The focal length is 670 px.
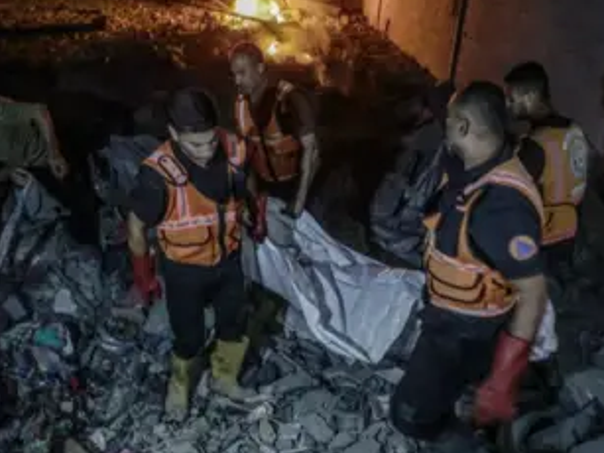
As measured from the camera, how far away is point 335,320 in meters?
4.46

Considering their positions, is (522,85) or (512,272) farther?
(522,85)

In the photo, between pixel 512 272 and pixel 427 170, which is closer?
pixel 512 272

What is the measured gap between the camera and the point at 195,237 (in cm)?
358

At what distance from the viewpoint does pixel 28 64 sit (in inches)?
431

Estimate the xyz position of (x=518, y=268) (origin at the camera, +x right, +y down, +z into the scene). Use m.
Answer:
(0.94, 0.18, 2.88)

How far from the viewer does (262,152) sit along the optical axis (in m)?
5.05

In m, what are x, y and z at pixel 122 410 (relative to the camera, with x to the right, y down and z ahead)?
(-1.07, 1.10, 4.12)

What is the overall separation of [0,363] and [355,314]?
7.35 ft

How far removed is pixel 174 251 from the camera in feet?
12.0

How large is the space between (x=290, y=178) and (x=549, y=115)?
78.9 inches

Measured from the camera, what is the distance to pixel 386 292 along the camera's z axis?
4330 mm

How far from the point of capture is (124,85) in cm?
1025

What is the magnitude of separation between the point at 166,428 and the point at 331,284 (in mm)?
1370

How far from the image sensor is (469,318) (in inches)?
126

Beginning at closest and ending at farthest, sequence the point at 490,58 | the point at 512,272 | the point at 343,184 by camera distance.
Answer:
the point at 512,272 < the point at 343,184 < the point at 490,58

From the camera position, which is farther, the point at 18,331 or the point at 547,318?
the point at 18,331

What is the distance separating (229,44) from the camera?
1300 centimetres

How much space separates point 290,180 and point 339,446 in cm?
218

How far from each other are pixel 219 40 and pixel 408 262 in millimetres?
9196

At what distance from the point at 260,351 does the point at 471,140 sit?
231cm

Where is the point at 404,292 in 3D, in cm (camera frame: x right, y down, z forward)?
(66, 42, 428)

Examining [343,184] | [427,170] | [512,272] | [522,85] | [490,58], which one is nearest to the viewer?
[512,272]
